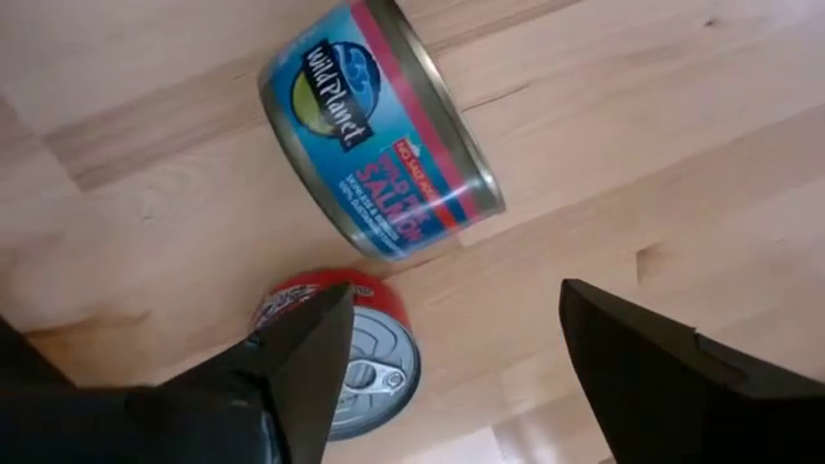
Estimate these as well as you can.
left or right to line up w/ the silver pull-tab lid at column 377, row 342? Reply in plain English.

Relative to my fingers, the silver pull-tab lid at column 377, row 342 is on my left.

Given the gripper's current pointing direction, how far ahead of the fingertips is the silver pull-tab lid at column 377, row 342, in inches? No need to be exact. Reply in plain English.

Ignoring sideways offset, the silver pull-tab lid at column 377, row 342 is ahead of the fingertips along the gripper's pointing direction by 3 inches.

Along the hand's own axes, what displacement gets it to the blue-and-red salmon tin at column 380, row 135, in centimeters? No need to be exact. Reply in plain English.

In gripper coordinates, the offset from the fingertips to the blue-and-red salmon tin at column 380, row 135 is 2 centimeters left, 4 centimeters up and 1 centimeter forward.

